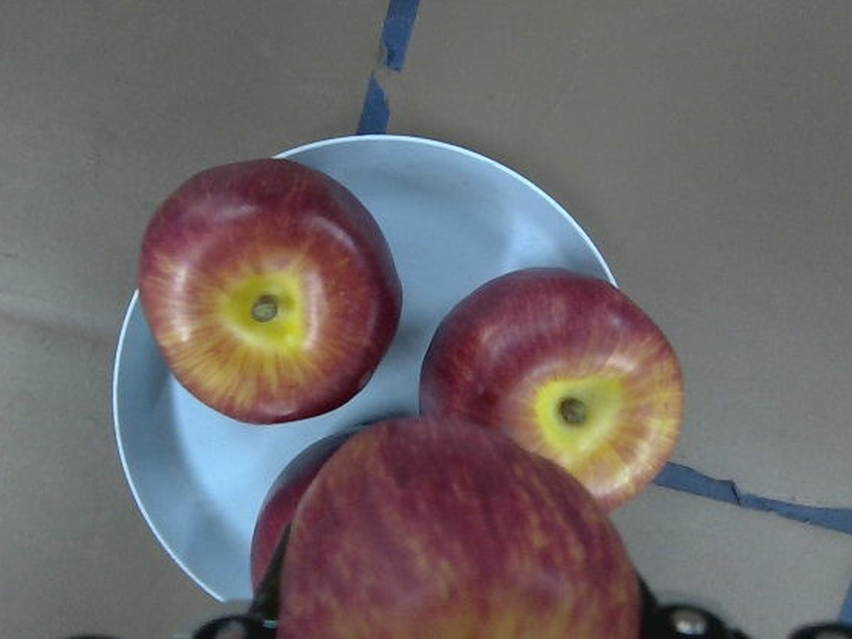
To fit around the apple seen at (271, 291), the fingers should spread three inches.
